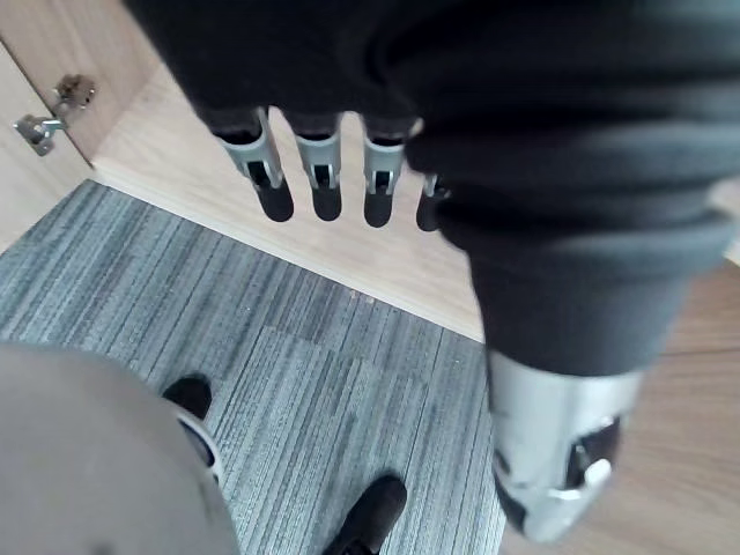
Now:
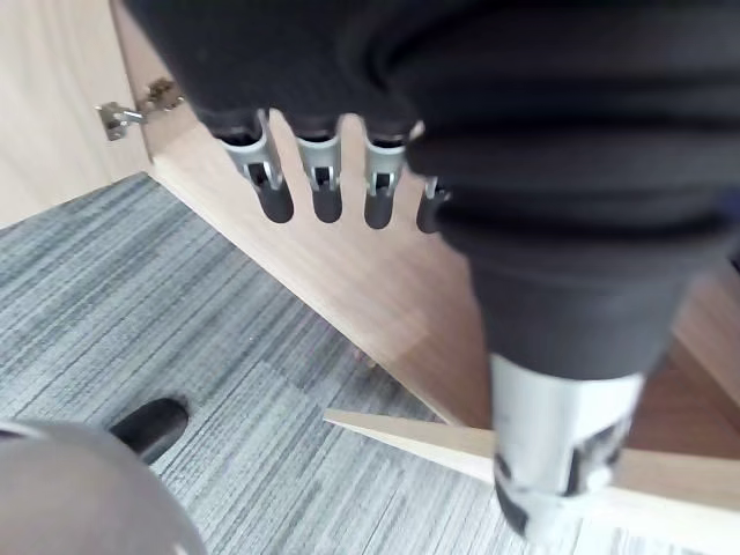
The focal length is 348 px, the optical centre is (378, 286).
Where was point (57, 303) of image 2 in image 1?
[58, 328]
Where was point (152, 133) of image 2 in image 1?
[79, 136]
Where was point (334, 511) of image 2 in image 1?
[374, 434]
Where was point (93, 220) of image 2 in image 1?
[60, 242]
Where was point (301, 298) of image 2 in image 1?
[284, 259]
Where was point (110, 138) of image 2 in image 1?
[40, 153]
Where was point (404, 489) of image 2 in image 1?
[431, 399]
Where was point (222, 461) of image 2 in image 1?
[260, 420]
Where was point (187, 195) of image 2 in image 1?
[140, 191]
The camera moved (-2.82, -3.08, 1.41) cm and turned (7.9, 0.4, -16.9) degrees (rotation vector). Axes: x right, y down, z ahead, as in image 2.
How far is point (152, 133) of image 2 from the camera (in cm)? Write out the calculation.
In image 1: (79, 136)
Lens distortion: small
Corrected for the turn = (79, 136) rotated by (-7.9, -0.4, 16.9) degrees = (140, 114)
Shift in y = 114 - 133 = -19 px
Pixels from centre = 114 - 286 = -172 px
Depth = (focal length * move down - pixels from centre * move ahead) / shift = (348 * (-3.08) - (-172) * 1.41) / (-19) = (-1071.84 - (-242.52)) / (-19) = -829.32 / (-19) = 43.6 cm
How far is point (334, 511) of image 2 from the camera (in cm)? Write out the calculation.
In image 1: (374, 434)
Lens distortion: small
Corrected for the turn = (374, 434) rotated by (-7.9, -0.4, 16.9) degrees = (318, 485)
Shift in y = 485 - 511 = -26 px
Pixels from centre = 485 - 286 = 199 px
Depth = (focal length * move down - pixels from centre * move ahead) / shift = (348 * (-3.08) - 199 * 1.41) / (-26) = (-1071.84 - 280.59) / (-26) = -1352.43 / (-26) = 52.0 cm
